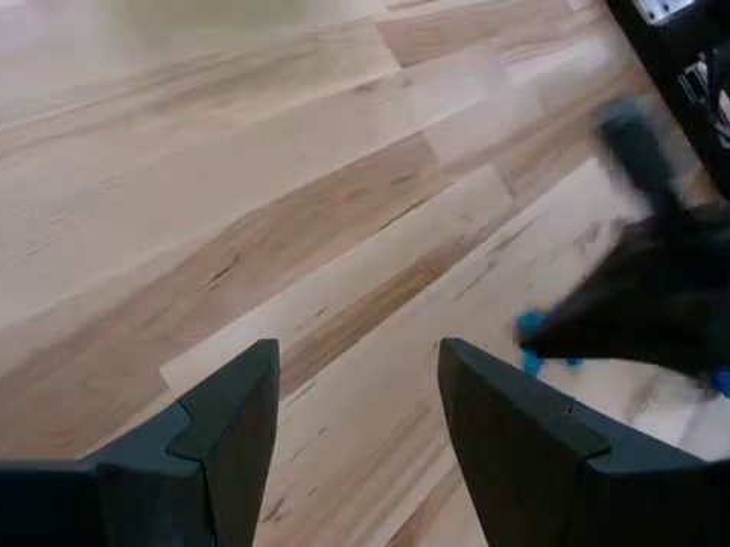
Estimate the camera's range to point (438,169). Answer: The range from the camera to point (438,169) is 13.6 inches.
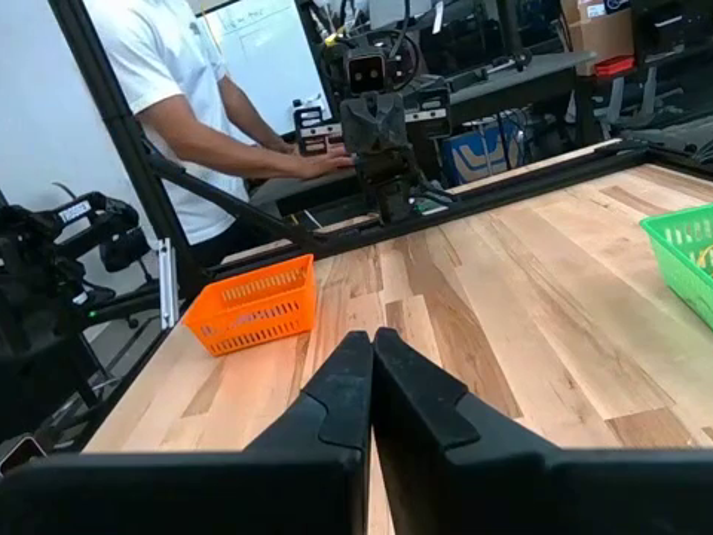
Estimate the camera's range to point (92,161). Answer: The range from the camera to point (92,161) is 101.3 inches.
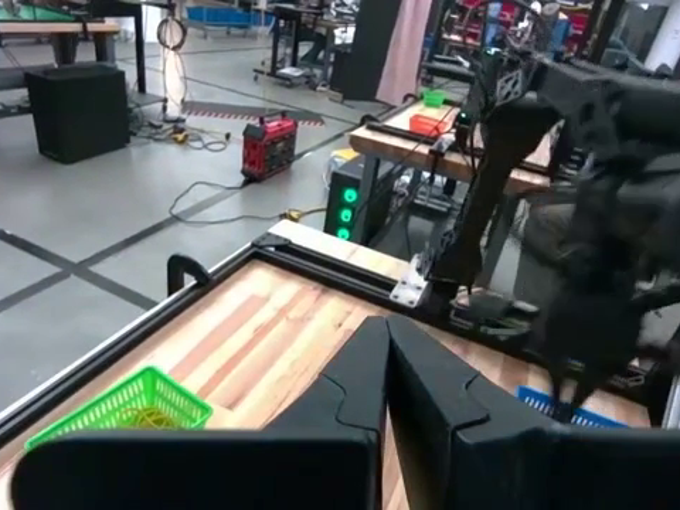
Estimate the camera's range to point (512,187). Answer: The range from the camera to point (512,187) is 65.8 inches.
